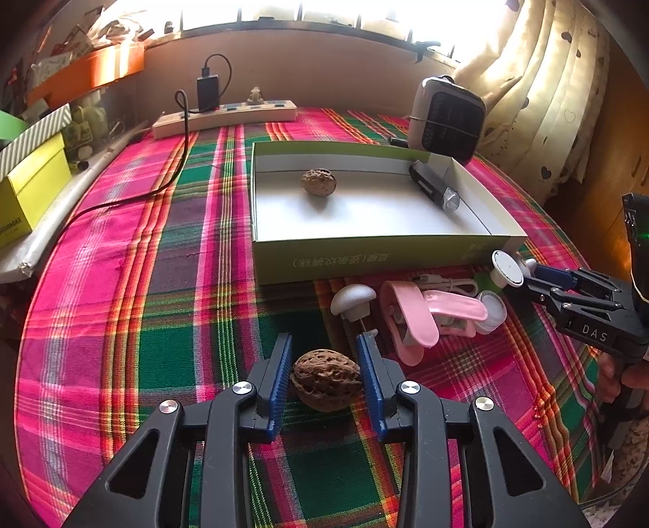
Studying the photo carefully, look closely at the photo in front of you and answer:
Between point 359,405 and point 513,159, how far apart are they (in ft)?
2.858

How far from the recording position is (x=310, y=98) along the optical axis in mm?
483

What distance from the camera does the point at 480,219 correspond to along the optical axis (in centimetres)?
23.5

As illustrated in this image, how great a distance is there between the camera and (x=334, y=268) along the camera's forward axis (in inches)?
6.00

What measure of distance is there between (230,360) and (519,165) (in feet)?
3.018

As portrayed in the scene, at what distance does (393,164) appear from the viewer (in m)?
0.256

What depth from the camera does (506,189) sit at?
0.339 meters

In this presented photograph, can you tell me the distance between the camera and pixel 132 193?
0.196m

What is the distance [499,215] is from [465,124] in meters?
0.172

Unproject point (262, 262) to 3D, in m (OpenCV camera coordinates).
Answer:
(-0.034, -0.008, 0.134)

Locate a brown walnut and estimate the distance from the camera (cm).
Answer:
[327,380], 9.3 cm

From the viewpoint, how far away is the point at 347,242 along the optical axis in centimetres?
13.7

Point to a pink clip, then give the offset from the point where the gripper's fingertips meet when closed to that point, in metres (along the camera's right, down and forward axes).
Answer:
(422, 321), offset (0.051, -0.011, -0.009)

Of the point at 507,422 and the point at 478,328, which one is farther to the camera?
the point at 478,328

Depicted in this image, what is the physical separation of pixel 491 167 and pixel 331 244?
49.6 cm

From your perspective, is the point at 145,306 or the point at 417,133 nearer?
the point at 145,306

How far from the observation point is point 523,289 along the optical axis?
157mm

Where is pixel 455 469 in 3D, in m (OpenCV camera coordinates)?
(0.070, 0.103, 0.090)

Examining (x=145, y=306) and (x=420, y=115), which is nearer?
(x=145, y=306)

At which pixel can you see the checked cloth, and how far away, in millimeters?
(162, 264), 149 millimeters
